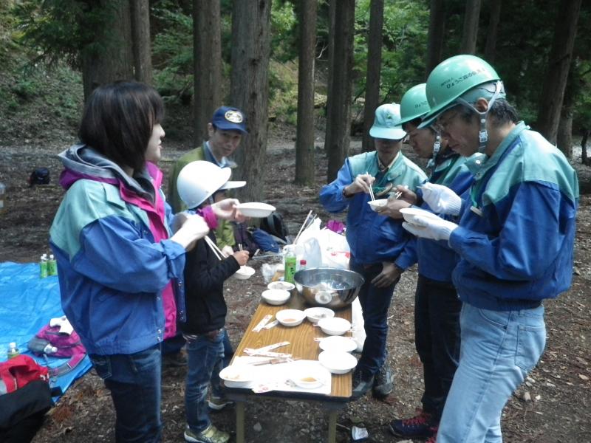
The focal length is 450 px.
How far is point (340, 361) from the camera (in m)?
2.28
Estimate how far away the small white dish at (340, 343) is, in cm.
245.9
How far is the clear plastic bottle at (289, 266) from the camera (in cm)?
357.4
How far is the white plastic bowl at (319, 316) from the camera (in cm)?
278.1
